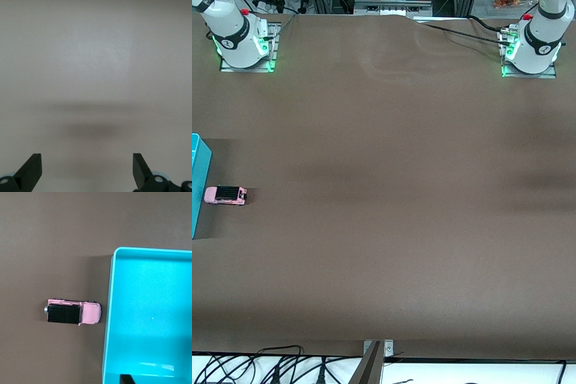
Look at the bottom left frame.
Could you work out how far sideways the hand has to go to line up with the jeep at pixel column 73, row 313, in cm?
1.7 cm right

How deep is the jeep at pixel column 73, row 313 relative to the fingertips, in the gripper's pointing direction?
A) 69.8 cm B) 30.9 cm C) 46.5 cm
B

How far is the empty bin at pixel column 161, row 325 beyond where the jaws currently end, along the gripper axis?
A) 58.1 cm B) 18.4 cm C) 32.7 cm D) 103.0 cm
C

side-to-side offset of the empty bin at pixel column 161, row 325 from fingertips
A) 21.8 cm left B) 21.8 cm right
B

